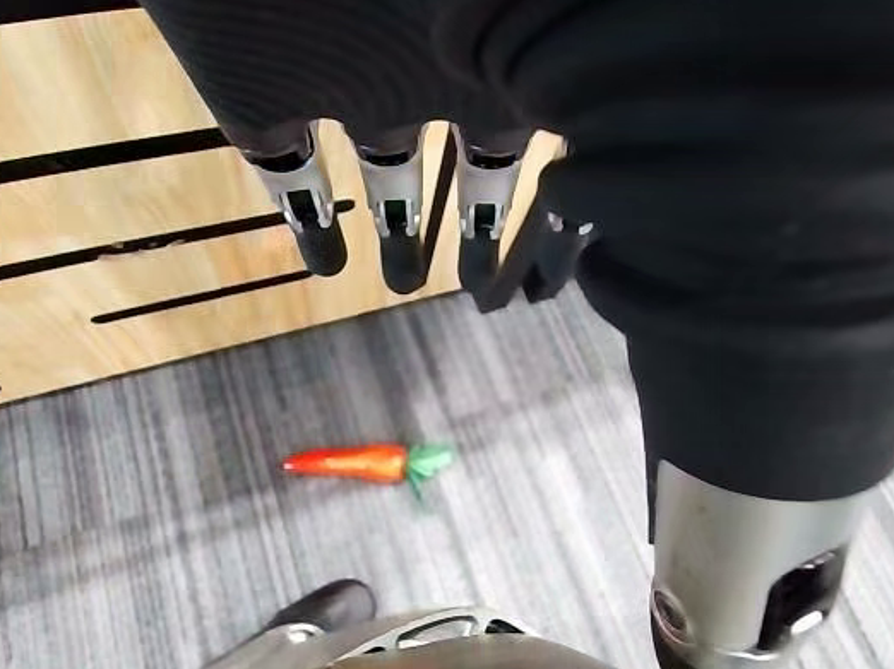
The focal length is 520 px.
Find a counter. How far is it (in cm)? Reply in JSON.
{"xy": [48, 207], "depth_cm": 33.8}
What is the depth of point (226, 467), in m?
0.598
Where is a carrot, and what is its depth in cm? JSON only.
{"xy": [350, 466], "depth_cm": 60.4}
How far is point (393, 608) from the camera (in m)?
0.570
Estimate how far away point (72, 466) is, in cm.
57.6
